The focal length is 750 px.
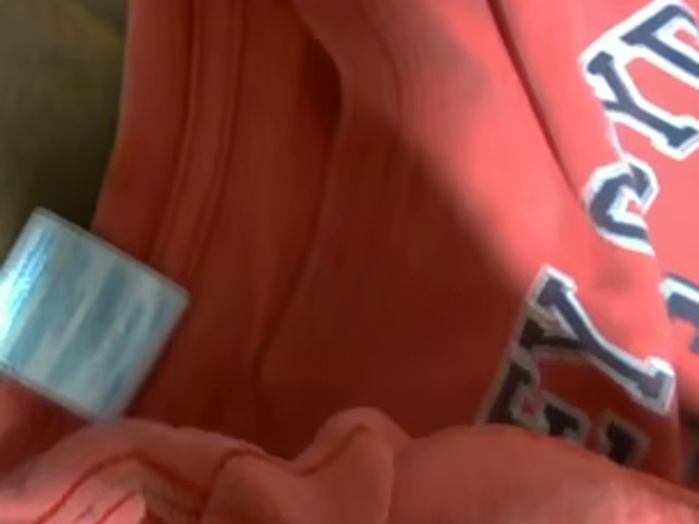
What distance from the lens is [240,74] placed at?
172mm

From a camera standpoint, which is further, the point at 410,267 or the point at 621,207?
the point at 621,207

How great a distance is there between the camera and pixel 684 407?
0.230 m

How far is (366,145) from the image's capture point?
178mm

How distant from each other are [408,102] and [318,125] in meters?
0.022

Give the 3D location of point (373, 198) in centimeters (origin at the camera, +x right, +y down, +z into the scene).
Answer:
(0.6, -1.5, 17.9)

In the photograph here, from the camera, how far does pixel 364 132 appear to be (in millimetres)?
178

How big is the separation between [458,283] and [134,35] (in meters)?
0.093

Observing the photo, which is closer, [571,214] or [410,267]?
[410,267]

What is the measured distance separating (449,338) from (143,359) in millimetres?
73

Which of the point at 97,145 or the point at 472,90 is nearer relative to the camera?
the point at 97,145

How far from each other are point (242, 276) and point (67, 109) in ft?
0.170

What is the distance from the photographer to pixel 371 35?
175mm

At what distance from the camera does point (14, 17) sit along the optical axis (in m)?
0.153

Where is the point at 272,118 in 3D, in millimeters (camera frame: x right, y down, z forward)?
(-18, -33, 175)

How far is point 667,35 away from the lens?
0.730 ft

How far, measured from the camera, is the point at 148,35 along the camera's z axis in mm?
163
